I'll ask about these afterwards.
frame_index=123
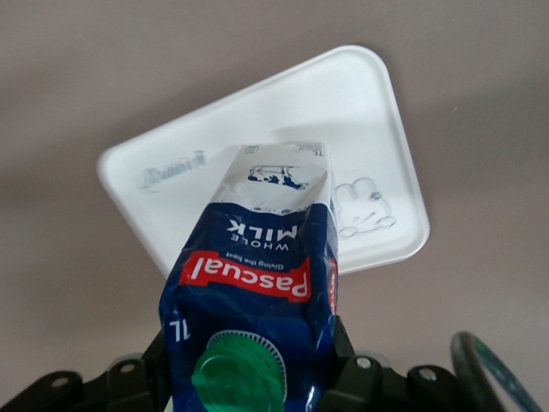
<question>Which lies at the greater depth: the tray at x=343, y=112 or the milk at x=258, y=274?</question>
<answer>the tray</answer>
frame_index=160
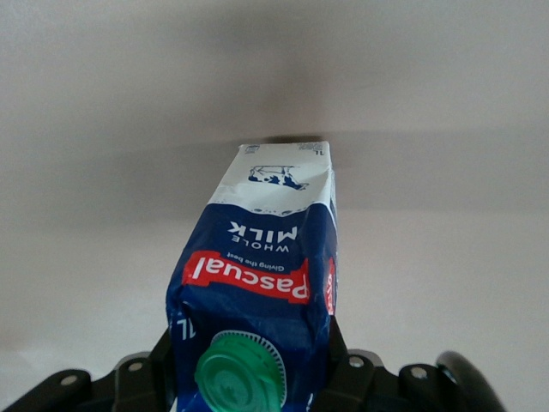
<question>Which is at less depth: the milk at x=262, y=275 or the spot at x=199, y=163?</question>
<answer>It's the milk at x=262, y=275.</answer>
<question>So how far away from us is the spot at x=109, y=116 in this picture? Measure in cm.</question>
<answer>The depth is 30.5 centimeters.</answer>
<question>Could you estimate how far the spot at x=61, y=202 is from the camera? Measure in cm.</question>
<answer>It's about 37.6 centimeters away.</answer>
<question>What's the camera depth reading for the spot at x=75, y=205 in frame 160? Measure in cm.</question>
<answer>37.6 centimeters, roughly.</answer>
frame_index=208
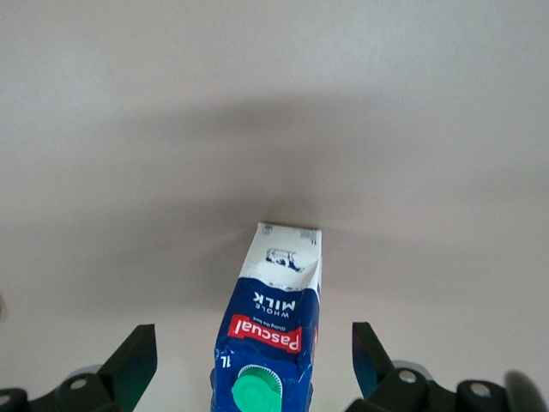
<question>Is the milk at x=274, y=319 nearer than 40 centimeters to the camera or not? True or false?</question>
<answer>True</answer>
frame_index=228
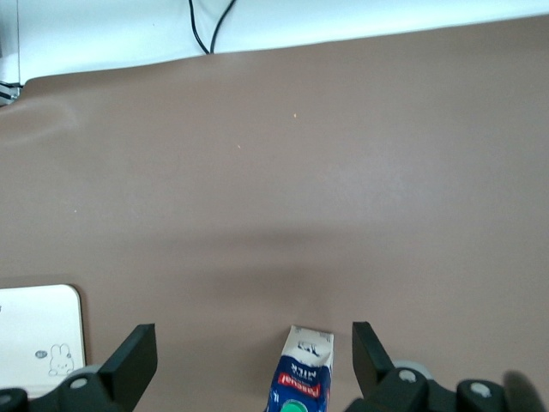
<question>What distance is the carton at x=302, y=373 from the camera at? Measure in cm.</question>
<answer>It's roughly 44.8 centimeters from the lens.</answer>
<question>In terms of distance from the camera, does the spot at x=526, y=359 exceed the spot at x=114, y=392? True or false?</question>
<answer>True</answer>
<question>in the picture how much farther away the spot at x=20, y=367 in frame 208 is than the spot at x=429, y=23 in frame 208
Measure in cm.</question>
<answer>Looks like 23.9 centimeters.</answer>
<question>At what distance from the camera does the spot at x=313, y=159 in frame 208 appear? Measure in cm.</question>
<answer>I'd estimate 36.0 centimeters.</answer>
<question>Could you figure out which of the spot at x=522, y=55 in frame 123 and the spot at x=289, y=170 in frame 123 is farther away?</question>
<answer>The spot at x=522, y=55 in frame 123.</answer>
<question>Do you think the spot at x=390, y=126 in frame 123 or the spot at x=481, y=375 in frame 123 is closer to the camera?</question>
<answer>The nearer one is the spot at x=481, y=375 in frame 123.</answer>
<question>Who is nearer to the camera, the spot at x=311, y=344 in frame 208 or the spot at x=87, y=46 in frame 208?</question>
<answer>Looks like the spot at x=311, y=344 in frame 208.</answer>
